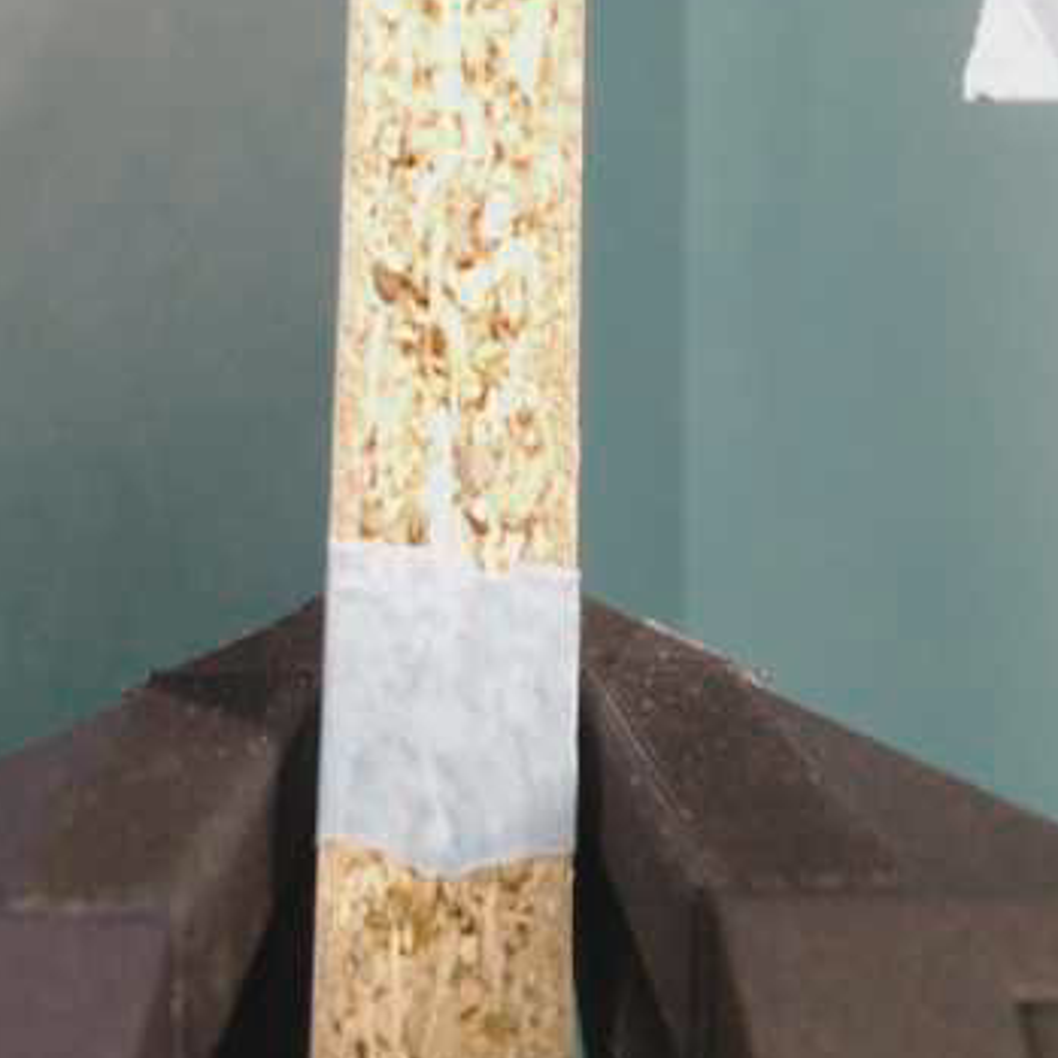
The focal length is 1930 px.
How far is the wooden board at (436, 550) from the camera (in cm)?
11.6
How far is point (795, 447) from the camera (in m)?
0.188
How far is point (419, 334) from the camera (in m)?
0.122
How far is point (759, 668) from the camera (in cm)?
18.4
